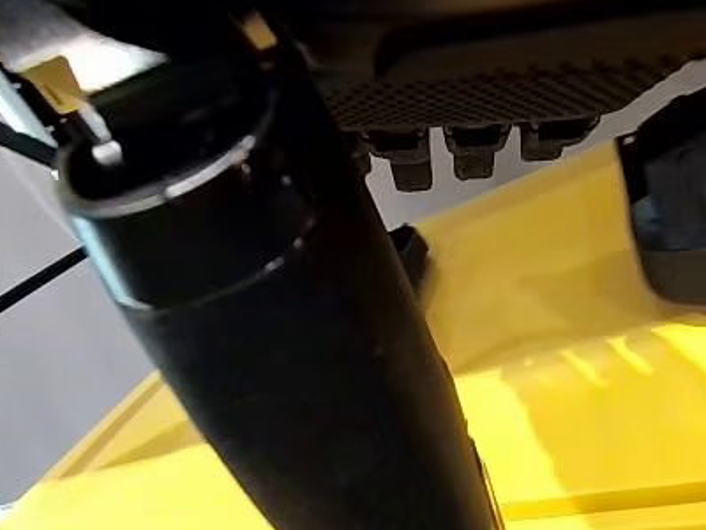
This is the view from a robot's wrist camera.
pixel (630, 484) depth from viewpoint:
176 millimetres
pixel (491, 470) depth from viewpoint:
221 millimetres
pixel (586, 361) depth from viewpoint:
247 millimetres
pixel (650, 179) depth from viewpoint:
316 millimetres
